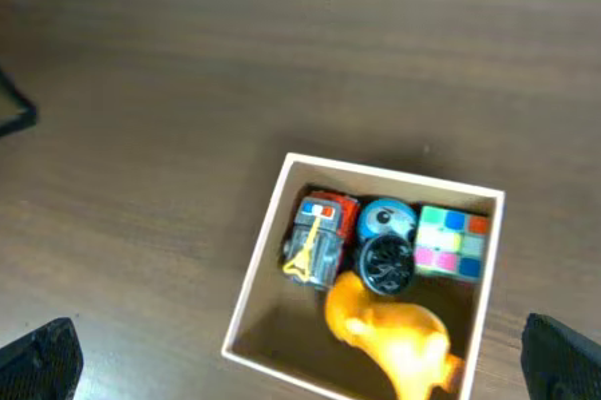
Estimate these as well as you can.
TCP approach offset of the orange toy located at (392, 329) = 0.18m
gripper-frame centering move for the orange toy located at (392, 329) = right: 0.08m, then down: 0.17m
